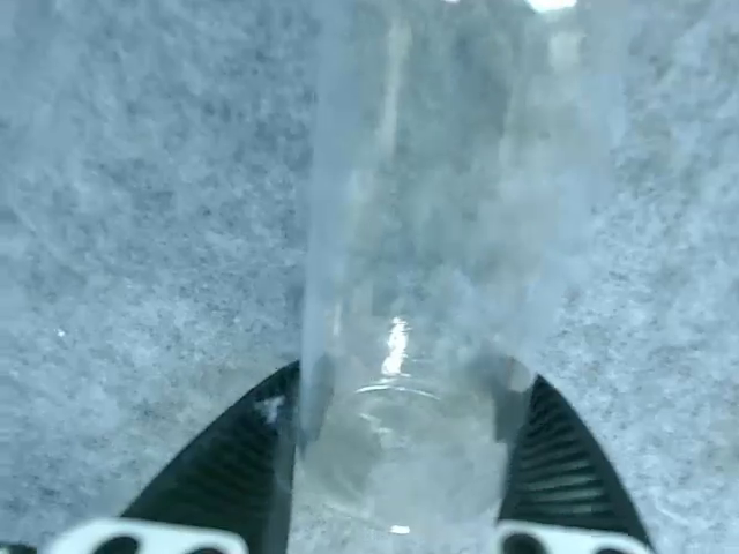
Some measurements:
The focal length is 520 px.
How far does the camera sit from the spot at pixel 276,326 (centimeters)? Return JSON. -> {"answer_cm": 12.0}
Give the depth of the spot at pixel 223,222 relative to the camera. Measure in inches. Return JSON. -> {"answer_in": 4.3}
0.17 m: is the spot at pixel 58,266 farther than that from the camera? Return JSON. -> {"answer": false}
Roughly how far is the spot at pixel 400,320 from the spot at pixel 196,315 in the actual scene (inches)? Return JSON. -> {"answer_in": 1.9}
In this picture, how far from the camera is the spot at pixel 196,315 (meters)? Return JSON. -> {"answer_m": 0.120}
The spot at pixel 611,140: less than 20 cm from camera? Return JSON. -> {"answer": true}
